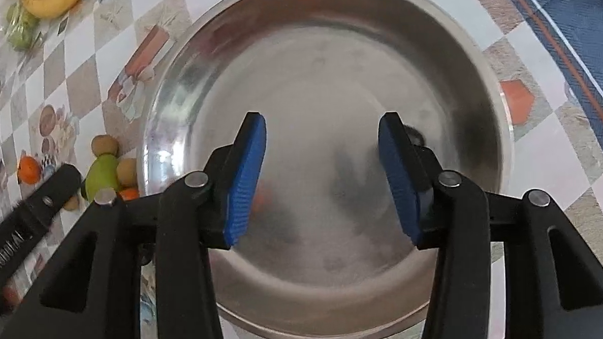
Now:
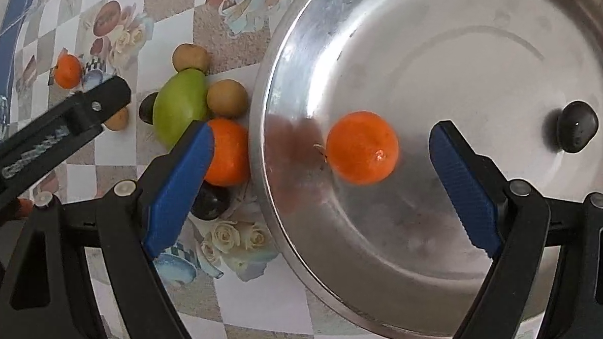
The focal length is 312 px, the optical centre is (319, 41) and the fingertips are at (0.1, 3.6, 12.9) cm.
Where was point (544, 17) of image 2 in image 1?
[360, 53]
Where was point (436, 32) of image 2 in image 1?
[264, 90]
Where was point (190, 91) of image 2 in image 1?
[105, 172]
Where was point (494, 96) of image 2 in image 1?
[322, 138]
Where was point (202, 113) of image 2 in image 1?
[117, 186]
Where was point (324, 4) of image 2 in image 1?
[172, 87]
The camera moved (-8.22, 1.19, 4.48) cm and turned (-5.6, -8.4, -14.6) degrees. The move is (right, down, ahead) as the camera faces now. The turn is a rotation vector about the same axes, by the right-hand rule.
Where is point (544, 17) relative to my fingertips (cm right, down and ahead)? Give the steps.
In image 1: (360, 53)
Lens distortion: too large to triangulate
Depth ~ 15.4 cm
Right of the camera ~ 13.8 cm
Down from the camera ~ -1.4 cm
From the fingertips = (right, down, depth) - fingertips = (13.8, -1.4, 15.4) - (0.1, 3.6, 12.9) = (13.7, -5.0, 2.5) cm
Between the fingers? no
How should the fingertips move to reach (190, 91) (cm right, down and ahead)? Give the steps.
In image 1: (105, 172)
Lens distortion: too large to triangulate
Depth ~ 18.1 cm
Right of the camera ~ -8.0 cm
Down from the camera ~ 3.2 cm
From the fingertips = (right, down, depth) - fingertips = (-8.0, 3.2, 18.1) - (0.1, 3.6, 12.9) = (-8.1, -0.4, 5.2) cm
Between the fingers? no
